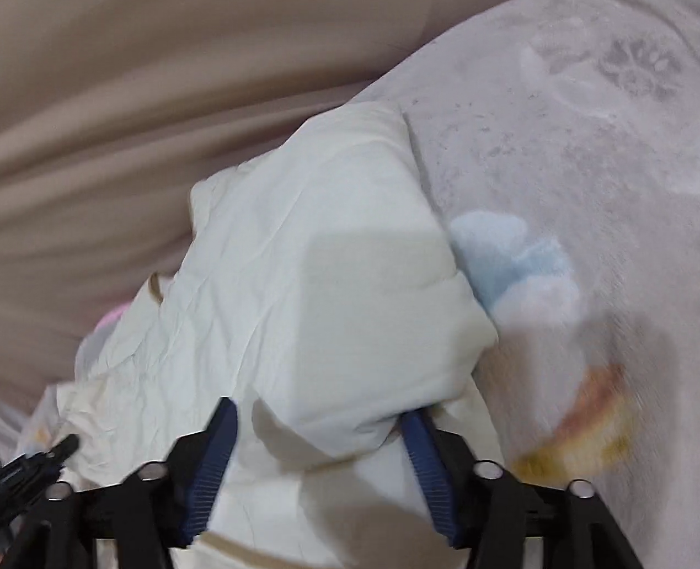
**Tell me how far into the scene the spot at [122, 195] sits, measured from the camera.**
320 millimeters

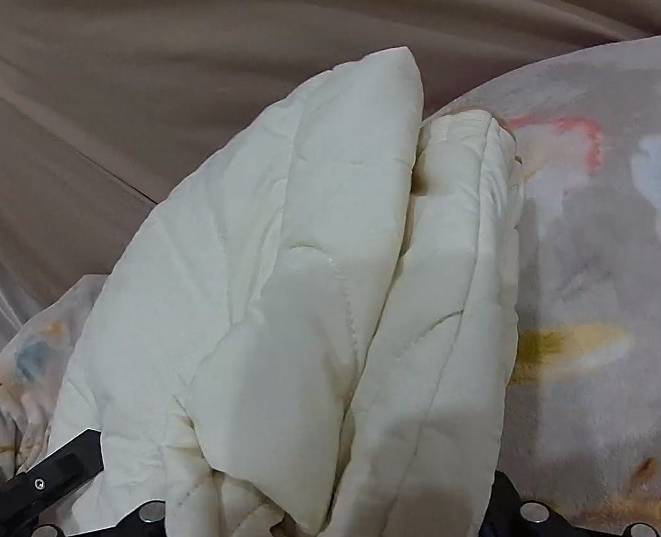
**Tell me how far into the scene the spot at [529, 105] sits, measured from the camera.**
259 millimeters

